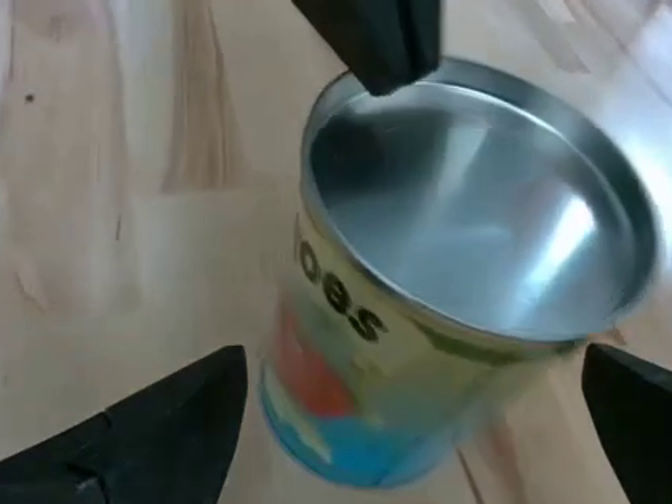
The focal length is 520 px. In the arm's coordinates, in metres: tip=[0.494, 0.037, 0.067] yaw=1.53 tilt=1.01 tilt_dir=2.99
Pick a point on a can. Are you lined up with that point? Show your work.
Can: pixel (447, 272)
Going straight down, the gripper lands at: (428, 377)
Offset right in the picture ≈ -0.004 m
Offset up in the picture ≈ 0.005 m
Picture right, in the arm's axes = (cos(yaw), sin(yaw)) = (cos(1.53), sin(1.53)) = (0.041, 0.999)
Picture up, in the arm's axes = (-sin(yaw), cos(yaw)) = (-0.999, 0.041)
Move = offset right × picture right + offset up × picture up = -0.004 × (0.041, 0.999) + 0.005 × (-0.999, 0.041) = (-0.005, -0.004) m
Goal = tip + move = (0.494, 0.037) + (-0.005, -0.004) = (0.489, 0.033) m
Length of the move = √((-0.005)² + (-0.004)²) = 0.006 m
Lined up (within 0.02 m)? 0.006 < 0.02, so yes
